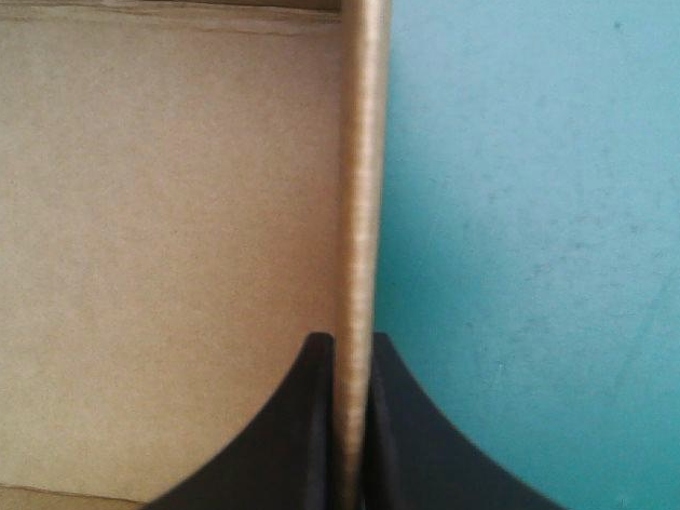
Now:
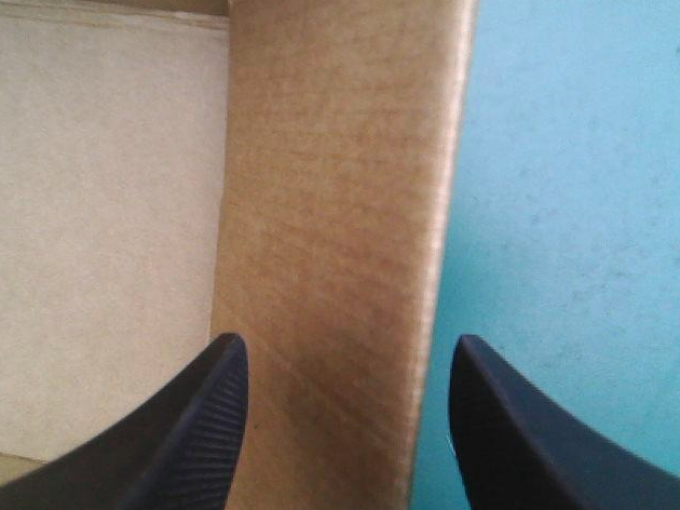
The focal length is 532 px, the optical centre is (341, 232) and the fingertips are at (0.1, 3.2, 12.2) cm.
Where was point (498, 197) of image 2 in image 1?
[454, 177]
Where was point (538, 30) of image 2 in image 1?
[482, 15]
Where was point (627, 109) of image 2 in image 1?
[574, 84]
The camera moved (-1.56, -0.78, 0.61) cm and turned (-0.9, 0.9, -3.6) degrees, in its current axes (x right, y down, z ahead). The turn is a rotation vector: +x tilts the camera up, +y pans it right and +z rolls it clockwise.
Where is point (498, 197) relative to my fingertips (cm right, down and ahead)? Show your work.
Same point in image 1: (454, 177)
Lens distortion: small
With the camera's turn undone = (454, 177) rotated by (0.9, -0.9, 3.6) degrees = (449, 176)
Parallax in x = 449 - 498 = -49 px
Pixels from centre = 449 - 341 = 108 px
Depth = (focal length * move right - pixels from centre * move ahead) / parallax = (532 * (-1.56) - 108 * 0.61) / (-49) = (-829.92 - 65.88) / (-49) = -895.8 / (-49) = 18.3 cm
Right of the camera = (x - centre x) * depth / focal length = (498 - 341) * 18.3 / 532 = 5.4 cm
Down from the camera = (y - centre y) * depth / focal length = (197 - 232) * 18.3 / 532 = -1.2 cm
From the fingertips = (right, down, depth) - fingertips = (5.4, -1.2, 18.3) - (0.1, 3.2, 12.2) = (5.3, -4.4, 6.1) cm
Is that point where the fingertips would close? no
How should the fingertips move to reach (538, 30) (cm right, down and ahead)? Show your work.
Same point in image 1: (482, 15)
Lens distortion: small
With the camera's turn undone = (482, 15) rotated by (0.9, -0.9, 3.6) degrees = (488, 15)
Parallax in x = 488 - 538 = -50 px
Pixels from centre = 488 - 341 = 147 px
Depth = (focal length * move right - pixels from centre * move ahead) / parallax = (532 * (-1.56) - 147 * 0.61) / (-50) = (-829.92 - 89.67) / (-50) = -919.59 / (-50) = 18.4 cm
Right of the camera = (x - centre x) * depth / focal length = (538 - 341) * 18.4 / 532 = 6.8 cm
Down from the camera = (y - centre y) * depth / focal length = (30 - 232) * 18.4 / 532 = -7.0 cm
From the fingertips = (right, down, depth) - fingertips = (6.8, -7.0, 18.4) - (0.1, 3.2, 12.2) = (6.7, -10.2, 6.2) cm
Is that point where the fingertips would close? no
